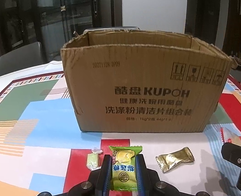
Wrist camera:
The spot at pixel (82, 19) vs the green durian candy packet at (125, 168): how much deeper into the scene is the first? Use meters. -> 1.131 m
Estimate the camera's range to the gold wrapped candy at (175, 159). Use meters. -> 0.179 m
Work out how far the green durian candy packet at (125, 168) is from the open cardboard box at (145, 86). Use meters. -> 0.108 m
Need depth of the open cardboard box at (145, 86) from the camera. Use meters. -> 0.179 m
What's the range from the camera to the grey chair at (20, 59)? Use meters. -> 0.666 m
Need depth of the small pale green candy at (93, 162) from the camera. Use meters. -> 0.183 m
